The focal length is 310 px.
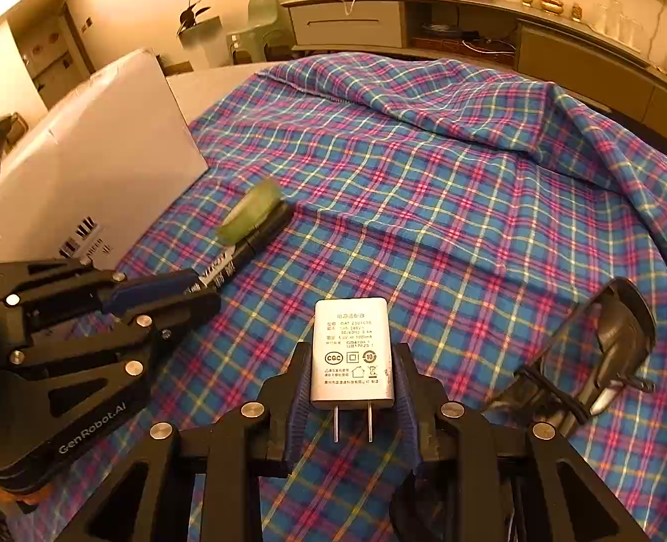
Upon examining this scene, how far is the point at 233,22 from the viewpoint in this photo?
1599mm

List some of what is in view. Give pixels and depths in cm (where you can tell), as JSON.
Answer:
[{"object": "dark glasses", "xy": [598, 358]}, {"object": "white charger", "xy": [352, 353], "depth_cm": 10.9}]

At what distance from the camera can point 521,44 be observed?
74.9 cm

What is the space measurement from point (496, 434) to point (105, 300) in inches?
6.46

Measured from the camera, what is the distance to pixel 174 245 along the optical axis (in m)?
0.194

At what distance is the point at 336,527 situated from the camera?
9.2cm

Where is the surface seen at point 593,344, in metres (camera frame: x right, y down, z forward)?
(0.125, 0.036, 0.106)

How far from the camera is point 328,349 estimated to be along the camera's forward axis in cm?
11.1

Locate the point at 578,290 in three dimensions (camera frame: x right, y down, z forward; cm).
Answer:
(12.7, 1.0, 12.3)

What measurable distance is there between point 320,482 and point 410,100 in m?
0.287

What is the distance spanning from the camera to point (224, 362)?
14.3 cm

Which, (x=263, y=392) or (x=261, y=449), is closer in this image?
(x=261, y=449)

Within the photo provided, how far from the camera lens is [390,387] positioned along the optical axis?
101mm

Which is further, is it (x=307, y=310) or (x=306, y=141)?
(x=306, y=141)

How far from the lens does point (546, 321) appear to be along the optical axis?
121 millimetres

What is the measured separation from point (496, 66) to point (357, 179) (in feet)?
3.970

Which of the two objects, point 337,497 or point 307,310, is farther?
point 307,310

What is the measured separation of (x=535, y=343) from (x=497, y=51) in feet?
4.342
